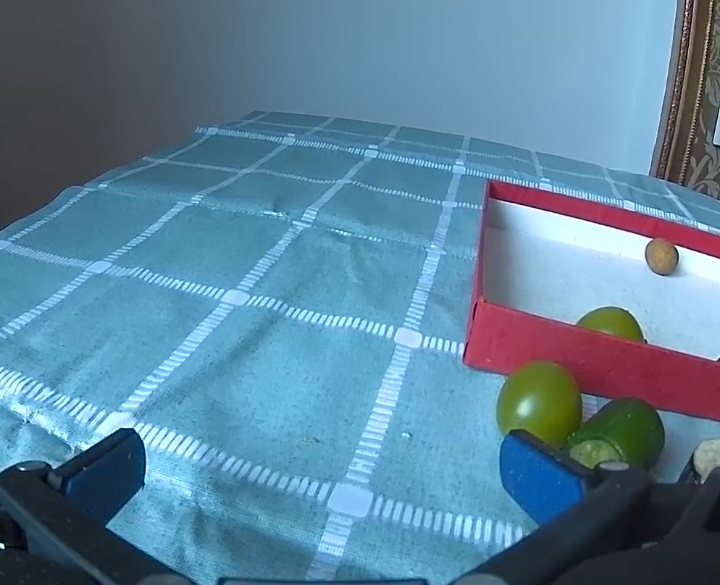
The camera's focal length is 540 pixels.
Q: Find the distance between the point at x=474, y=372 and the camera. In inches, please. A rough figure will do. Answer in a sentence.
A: The camera is separated from the point at x=474, y=372 by 9 inches.
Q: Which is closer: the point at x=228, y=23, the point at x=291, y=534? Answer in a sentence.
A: In the depth comparison of the point at x=228, y=23 and the point at x=291, y=534, the closer one is the point at x=291, y=534.
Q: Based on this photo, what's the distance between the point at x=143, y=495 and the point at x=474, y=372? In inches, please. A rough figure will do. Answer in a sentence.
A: Taking depth into account, the point at x=143, y=495 and the point at x=474, y=372 are 6 inches apart.
